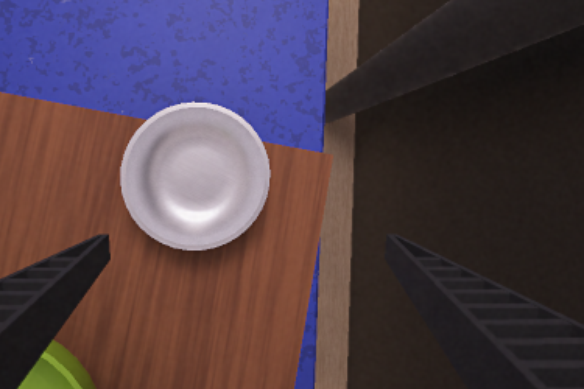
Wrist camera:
### how far do the fingers have to go forward to get to the bowl seen at (195, 176)
[mm]
approx. 121 mm

### Which vertical way does the arm shift, in its camera's picture, to aim straight at the spot at (299, 308)?
down

### how far is the bowl seen at (195, 176) off the gripper centerline, left or right? [mm]
left by 38 mm

### Going 210 mm along the direction the fingers point: short of the spot at (299, 308) still? Reply YES or NO.
NO

